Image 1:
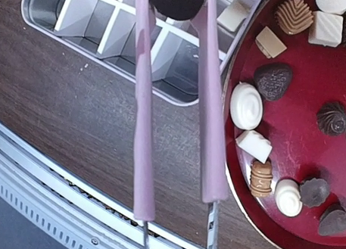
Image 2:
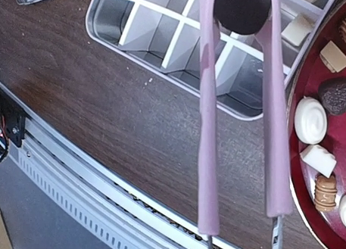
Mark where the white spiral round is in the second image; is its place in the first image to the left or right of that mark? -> left
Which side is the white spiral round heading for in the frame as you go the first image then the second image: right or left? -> right
